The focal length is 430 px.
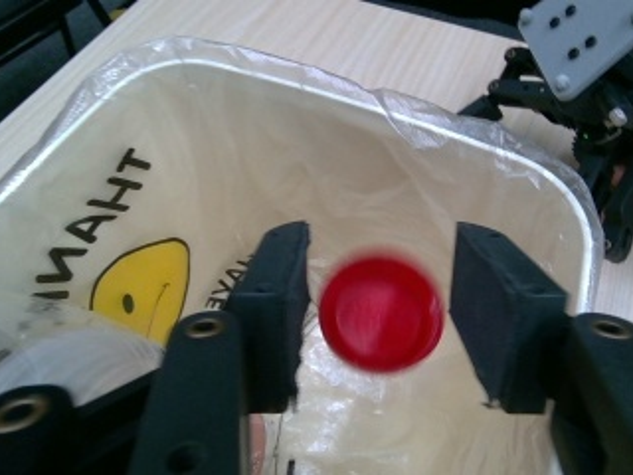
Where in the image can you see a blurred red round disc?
[382,315]

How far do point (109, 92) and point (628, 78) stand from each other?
206 millimetres

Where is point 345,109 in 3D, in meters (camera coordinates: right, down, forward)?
(0.009, -0.041, 0.138)

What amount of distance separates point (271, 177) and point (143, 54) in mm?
66

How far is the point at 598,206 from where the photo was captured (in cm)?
20.2

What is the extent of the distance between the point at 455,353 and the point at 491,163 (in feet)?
0.47

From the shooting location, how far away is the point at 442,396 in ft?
0.74

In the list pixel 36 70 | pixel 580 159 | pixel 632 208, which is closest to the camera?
pixel 632 208

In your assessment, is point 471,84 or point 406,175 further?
point 471,84

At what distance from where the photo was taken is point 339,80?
140mm

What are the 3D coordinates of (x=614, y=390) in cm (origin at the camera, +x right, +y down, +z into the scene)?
(4.0, 2.0, 5.4)

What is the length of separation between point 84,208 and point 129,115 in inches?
1.42

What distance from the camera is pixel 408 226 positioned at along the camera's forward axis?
168 mm

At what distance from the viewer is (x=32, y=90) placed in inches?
51.02

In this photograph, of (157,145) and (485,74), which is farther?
(485,74)

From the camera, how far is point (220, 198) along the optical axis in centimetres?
20.9

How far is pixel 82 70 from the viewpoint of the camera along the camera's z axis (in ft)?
1.25

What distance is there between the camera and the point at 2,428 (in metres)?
0.06
